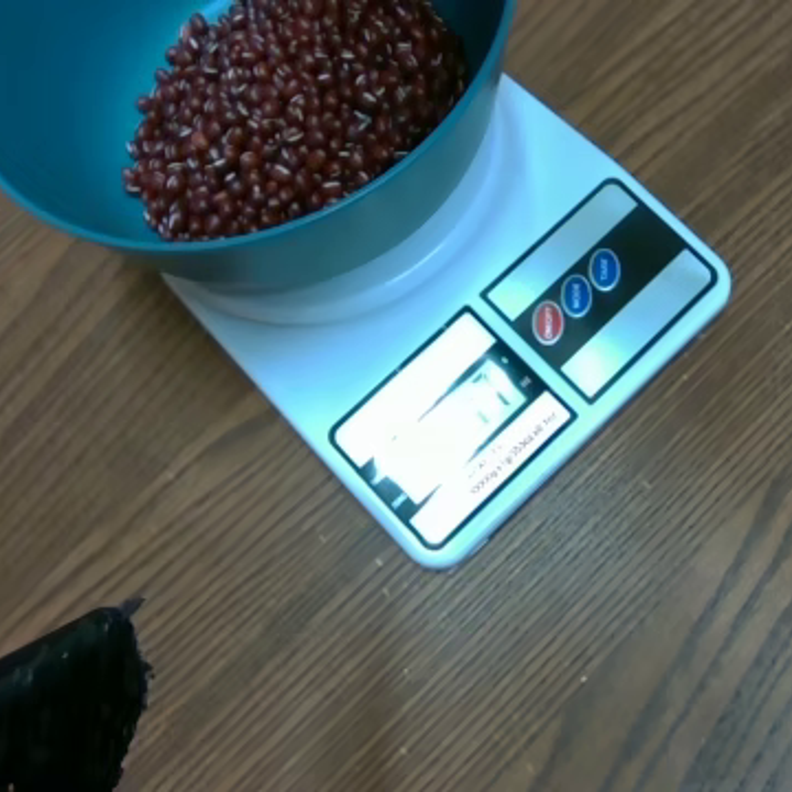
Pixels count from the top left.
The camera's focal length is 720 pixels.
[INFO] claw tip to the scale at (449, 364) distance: 162 mm.
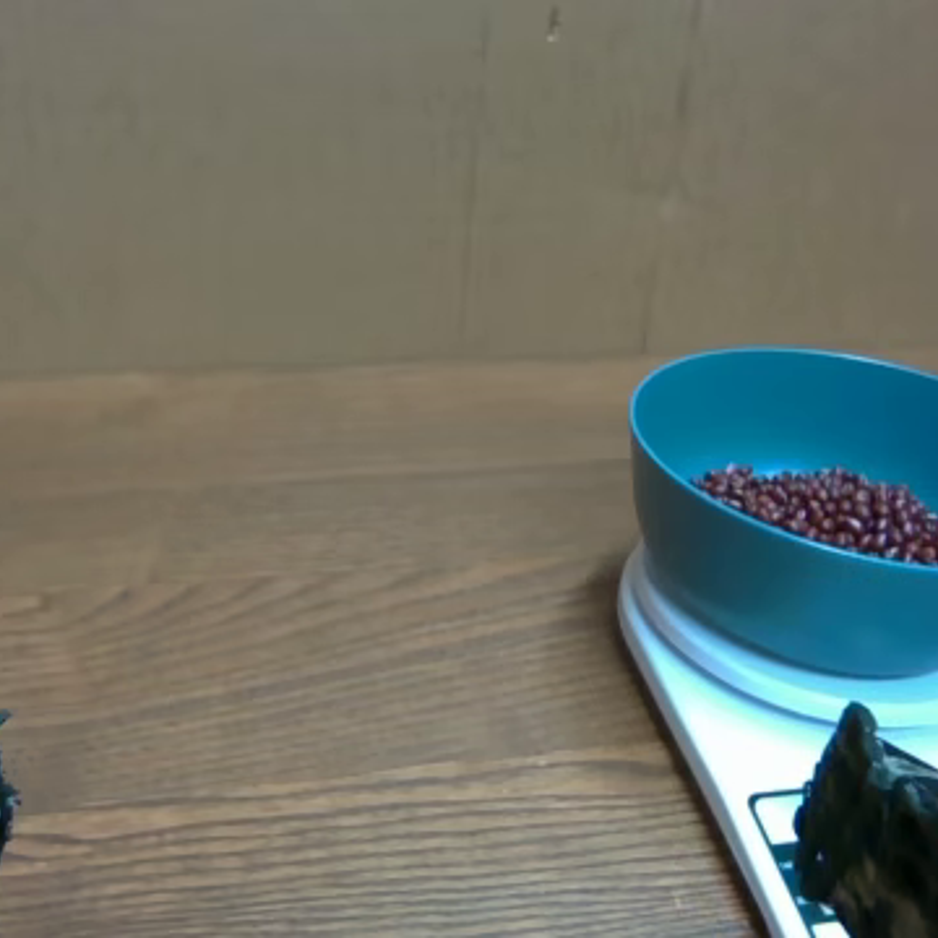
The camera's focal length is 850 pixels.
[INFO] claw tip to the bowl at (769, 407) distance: 344 mm.
